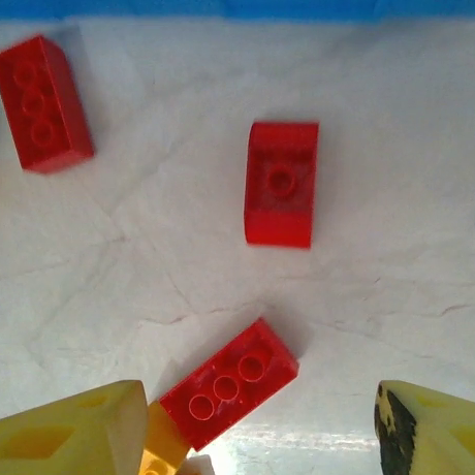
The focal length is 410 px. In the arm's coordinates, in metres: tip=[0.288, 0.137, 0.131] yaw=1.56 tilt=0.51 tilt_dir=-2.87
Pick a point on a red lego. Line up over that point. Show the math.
Red lego: pixel (228, 383)
Where the gripper would land: (294, 323)
Offset right in the picture ≈ -0.031 m
Offset up in the picture ≈ -0.027 m
Picture right, in the arm's axes = (cos(yaw), sin(yaw)) = (cos(1.56), sin(1.56)) = (0.011, 1.000)
Picture up, in the arm's axes = (-sin(yaw), cos(yaw)) = (-1.000, 0.011)
Move = offset right × picture right + offset up × picture up = -0.031 × (0.011, 1.000) + (-0.027) × (-1.000, 0.011) = (0.027, -0.031) m
Goal = tip + move = (0.288, 0.137) + (0.027, -0.031) = (0.315, 0.106) m
Distance to move = √(0.027² + (-0.031)²) = 0.041 m
Lined up to begin with (within 0.02 m)? 0.041 ≥ 0.02, so no
